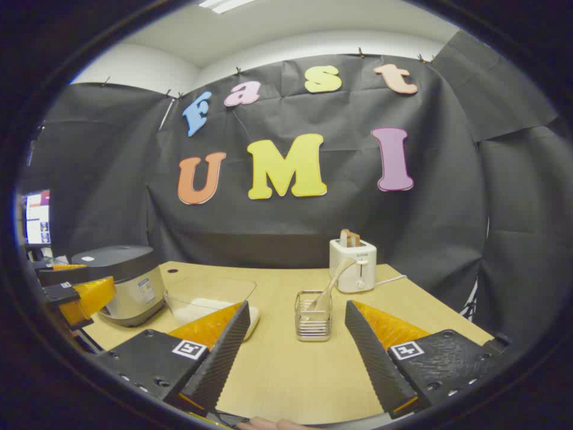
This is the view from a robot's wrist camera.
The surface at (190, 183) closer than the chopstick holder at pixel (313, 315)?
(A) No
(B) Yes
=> A
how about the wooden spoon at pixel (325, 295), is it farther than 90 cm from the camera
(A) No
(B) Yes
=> A
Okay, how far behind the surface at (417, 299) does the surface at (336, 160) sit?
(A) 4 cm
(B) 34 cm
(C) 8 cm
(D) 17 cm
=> B
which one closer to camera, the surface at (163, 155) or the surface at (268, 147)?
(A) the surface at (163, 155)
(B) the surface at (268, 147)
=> B
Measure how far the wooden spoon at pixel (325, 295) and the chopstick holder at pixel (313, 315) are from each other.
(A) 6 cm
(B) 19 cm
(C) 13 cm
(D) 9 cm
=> A
